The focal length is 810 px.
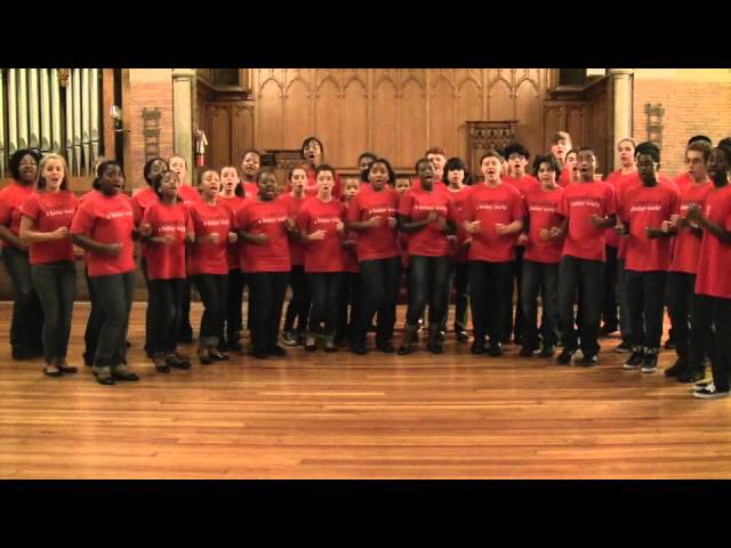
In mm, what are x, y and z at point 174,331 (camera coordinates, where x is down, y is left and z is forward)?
(422, 1401, 5898)

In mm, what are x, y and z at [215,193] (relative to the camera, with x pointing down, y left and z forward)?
(-601, 1120, 6008)

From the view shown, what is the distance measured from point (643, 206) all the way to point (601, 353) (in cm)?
136

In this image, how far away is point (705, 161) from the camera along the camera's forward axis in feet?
17.3

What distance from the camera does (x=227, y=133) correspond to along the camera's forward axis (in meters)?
12.9

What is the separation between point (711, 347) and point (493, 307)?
1.71 metres

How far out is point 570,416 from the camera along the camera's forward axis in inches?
175

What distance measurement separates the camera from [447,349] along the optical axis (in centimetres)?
655

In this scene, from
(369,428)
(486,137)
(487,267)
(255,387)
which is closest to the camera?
(369,428)

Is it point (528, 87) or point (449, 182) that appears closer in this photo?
point (449, 182)

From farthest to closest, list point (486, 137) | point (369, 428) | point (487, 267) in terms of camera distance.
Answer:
point (486, 137)
point (487, 267)
point (369, 428)

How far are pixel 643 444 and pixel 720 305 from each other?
4.42ft

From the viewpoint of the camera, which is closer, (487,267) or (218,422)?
(218,422)

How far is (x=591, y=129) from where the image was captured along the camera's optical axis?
488 inches

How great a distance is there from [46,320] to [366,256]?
7.84ft

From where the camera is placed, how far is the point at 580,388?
5.13m

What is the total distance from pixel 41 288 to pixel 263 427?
234cm

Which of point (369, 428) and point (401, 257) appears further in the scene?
point (401, 257)

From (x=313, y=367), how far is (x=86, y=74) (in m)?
6.75

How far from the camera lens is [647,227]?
17.9 feet

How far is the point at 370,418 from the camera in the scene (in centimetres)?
444

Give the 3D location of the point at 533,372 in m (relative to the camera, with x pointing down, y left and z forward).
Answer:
(0.69, -1.18, 5.63)

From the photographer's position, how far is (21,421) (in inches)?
175
